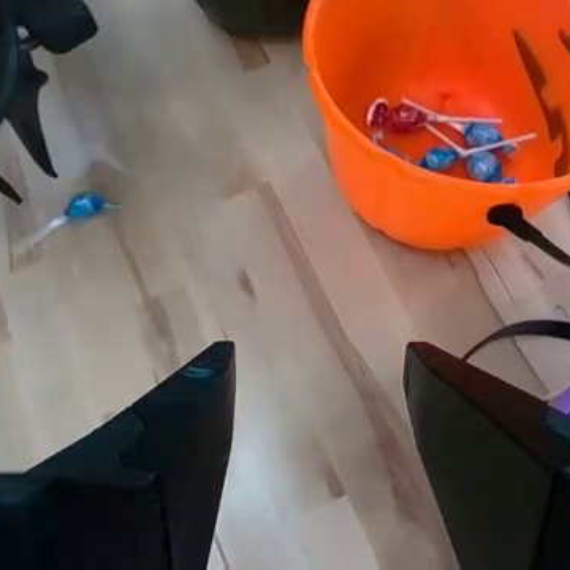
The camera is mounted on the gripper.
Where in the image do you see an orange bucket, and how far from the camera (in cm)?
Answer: (x=493, y=127), 37.0 cm
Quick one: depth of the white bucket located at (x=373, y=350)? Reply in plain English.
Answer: This photo doesn't show any white bucket.
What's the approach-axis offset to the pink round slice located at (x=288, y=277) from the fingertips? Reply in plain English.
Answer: I don't see the pink round slice anywhere in the frame.
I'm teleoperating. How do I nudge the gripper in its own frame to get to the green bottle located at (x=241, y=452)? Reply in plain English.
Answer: I can't spot any green bottle.
